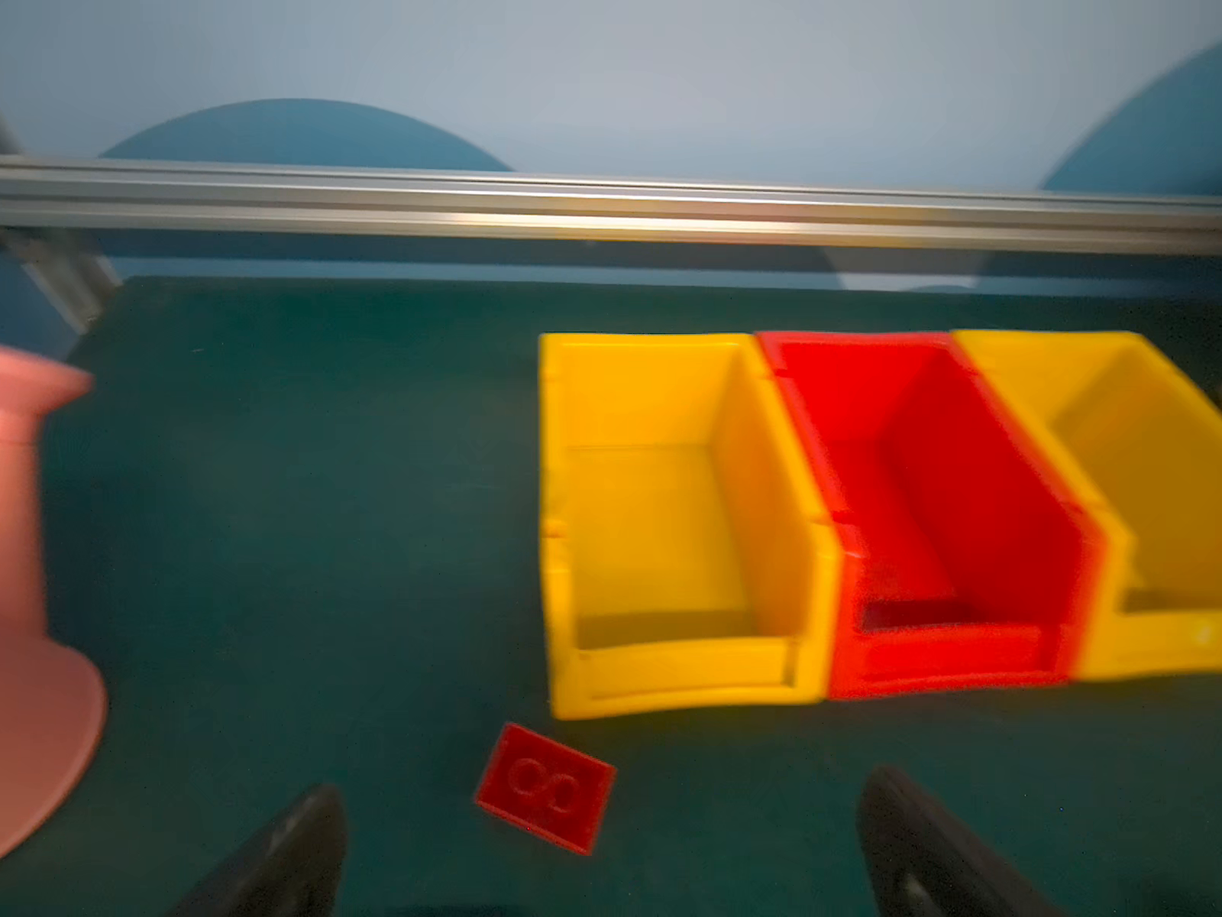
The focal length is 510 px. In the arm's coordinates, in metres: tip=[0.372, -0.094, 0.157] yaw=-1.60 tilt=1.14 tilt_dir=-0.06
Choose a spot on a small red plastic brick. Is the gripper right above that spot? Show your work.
Small red plastic brick: pixel (545, 785)
Where the gripper would land: (571, 845)
Error right in the picture ≈ -0.012 m
Error up in the picture ≈ 0.020 m
Picture right, in the arm's axes = (cos(yaw), sin(yaw)) = (cos(-1.60), sin(-1.60)) = (-0.029, -1.000)
Picture up, in the arm's axes = (-sin(yaw), cos(yaw)) = (1.000, -0.029)
Move = error right × picture right + error up × picture up = -0.012 × (-0.029, -1.000) + 0.020 × (1.000, -0.029) = (0.020, 0.011) m
Goal = tip + move = (0.372, -0.094) + (0.020, 0.011) = (0.392, -0.083) m
Distance to move = √(0.020² + 0.011²) = 0.023 m
Lined up (within 0.02 m)? 0.023 ≥ 0.02, so no
